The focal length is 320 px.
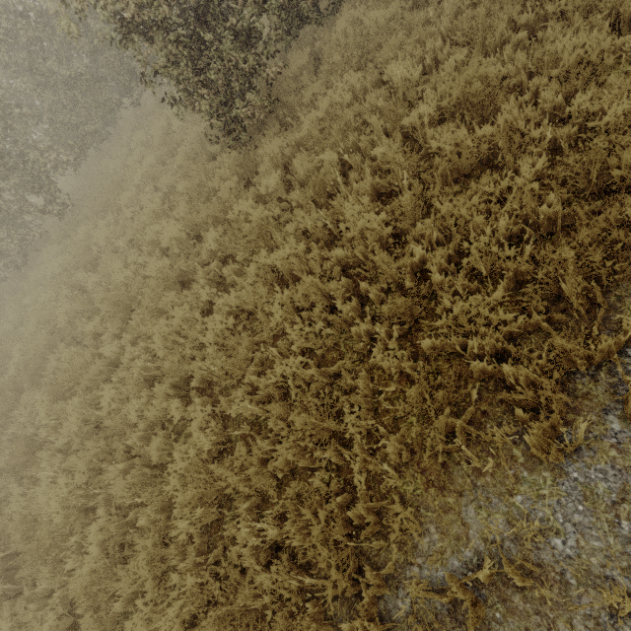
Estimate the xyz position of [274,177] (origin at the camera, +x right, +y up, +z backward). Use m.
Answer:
(-0.79, 2.64, -6.05)

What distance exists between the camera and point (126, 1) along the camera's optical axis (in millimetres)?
5012

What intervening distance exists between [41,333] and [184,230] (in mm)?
4692

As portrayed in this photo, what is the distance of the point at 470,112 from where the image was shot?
13.6ft

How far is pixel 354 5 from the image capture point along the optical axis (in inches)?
272

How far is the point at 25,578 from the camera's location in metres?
5.37

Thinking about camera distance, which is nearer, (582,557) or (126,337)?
(582,557)

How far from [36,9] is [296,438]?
47.7 ft

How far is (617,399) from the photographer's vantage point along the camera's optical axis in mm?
2492

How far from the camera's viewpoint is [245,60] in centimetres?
603

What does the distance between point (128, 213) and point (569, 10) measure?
9774 millimetres

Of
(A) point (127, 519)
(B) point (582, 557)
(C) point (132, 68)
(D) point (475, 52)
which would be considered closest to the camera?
(B) point (582, 557)

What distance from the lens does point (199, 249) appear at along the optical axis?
21.9 feet

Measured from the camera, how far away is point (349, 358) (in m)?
4.01

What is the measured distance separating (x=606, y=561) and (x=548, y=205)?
309 cm

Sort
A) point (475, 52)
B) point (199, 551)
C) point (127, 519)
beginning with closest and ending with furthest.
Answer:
point (199, 551) → point (127, 519) → point (475, 52)

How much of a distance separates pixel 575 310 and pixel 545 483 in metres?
1.58

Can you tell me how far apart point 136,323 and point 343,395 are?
4.78 metres

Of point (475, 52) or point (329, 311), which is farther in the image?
point (475, 52)

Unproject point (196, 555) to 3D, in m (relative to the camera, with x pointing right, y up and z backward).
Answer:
(-1.42, -2.86, -3.76)

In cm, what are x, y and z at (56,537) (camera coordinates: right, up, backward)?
(-381, -327, -464)

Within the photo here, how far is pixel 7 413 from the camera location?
24.4 feet

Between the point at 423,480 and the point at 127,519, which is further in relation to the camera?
the point at 127,519
